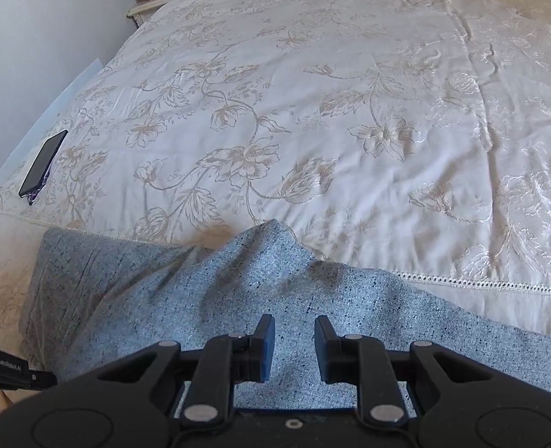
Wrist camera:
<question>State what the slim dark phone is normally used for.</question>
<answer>It is used for making calls, sending messages and running apps.</answer>
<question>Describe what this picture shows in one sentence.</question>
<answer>A black gripper is in front of a rumpled grey-blue cloth on a pale floral bedspread, with a dark phone lying off to the left.</answer>
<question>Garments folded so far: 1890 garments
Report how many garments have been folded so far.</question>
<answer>So far, 1890 garments have been folded.</answer>
<question>From the camera, how far is the bedspread located at (329, 114)? Use centimeters. Leave out the unit.</question>
<answer>36.5</answer>
<question>The point located at (158, 302) is how far from the camera? Use centimeters. Leave out the unit.</question>
<answer>24.2</answer>
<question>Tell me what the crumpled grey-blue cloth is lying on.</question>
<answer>The pale floral bedspread</answer>
